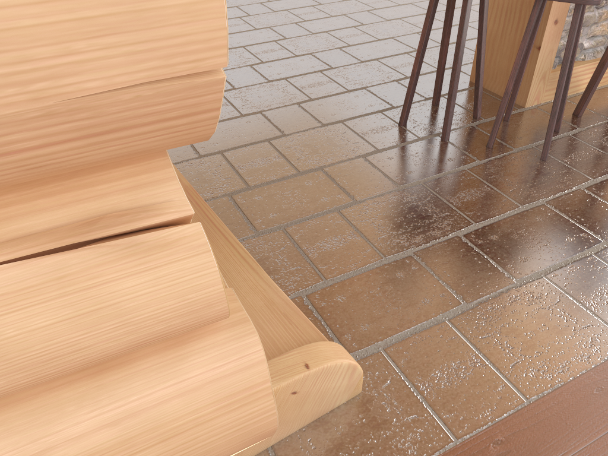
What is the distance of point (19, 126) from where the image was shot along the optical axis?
489 mm

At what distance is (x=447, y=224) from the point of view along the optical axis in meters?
2.50

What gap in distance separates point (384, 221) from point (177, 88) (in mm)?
2055

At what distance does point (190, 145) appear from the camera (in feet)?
10.3

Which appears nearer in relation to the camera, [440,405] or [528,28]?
[440,405]

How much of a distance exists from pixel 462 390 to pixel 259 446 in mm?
701

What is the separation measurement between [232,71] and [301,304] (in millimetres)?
2555

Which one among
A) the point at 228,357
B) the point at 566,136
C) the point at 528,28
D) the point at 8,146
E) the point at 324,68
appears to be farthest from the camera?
the point at 324,68

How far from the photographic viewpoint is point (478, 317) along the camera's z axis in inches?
80.0

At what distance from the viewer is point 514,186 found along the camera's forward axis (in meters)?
2.75

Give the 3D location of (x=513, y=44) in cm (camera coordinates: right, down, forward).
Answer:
(137, -120, 344)

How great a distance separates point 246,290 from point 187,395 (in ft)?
3.50

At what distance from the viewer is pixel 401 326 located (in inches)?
78.6

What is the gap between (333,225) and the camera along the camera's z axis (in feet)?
8.22

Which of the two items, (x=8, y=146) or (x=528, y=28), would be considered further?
(x=528, y=28)

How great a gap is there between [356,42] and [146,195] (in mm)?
4250

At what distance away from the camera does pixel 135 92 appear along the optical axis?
52 cm

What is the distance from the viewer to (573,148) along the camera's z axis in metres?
3.06

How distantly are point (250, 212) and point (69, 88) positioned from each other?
2121mm

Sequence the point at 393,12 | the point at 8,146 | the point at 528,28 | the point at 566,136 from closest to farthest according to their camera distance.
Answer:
the point at 8,146, the point at 528,28, the point at 566,136, the point at 393,12

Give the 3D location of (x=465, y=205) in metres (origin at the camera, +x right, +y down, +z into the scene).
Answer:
(0.80, -0.11, 2.63)

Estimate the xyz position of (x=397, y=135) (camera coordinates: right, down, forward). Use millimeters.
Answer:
(571, -563, 3213)

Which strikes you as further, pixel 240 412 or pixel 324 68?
pixel 324 68
